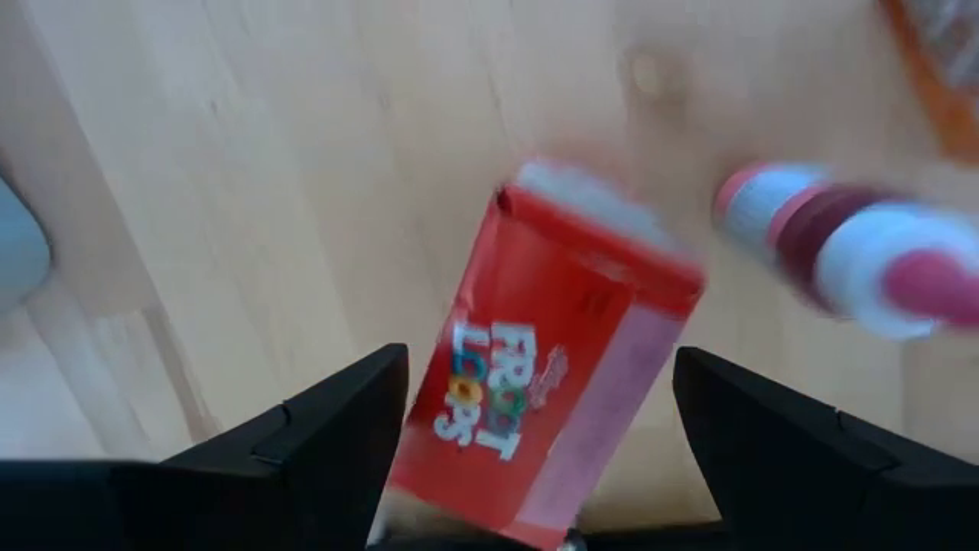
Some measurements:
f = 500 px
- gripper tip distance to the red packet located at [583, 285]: 29mm
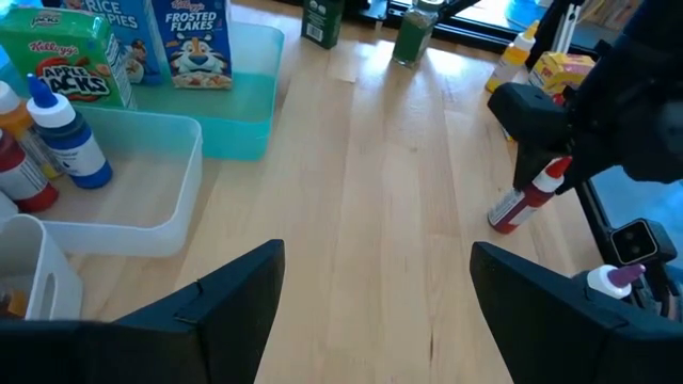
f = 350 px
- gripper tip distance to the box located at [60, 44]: 344mm
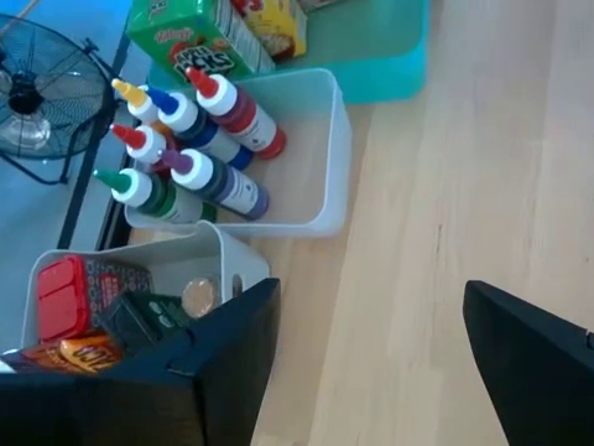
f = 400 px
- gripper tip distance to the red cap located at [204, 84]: 239mm
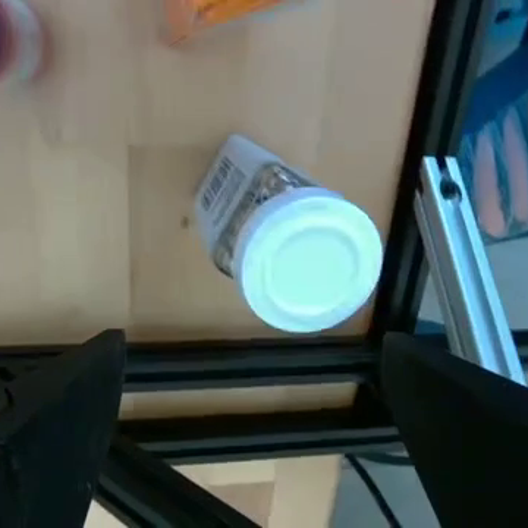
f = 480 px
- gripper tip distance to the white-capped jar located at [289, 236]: 44mm
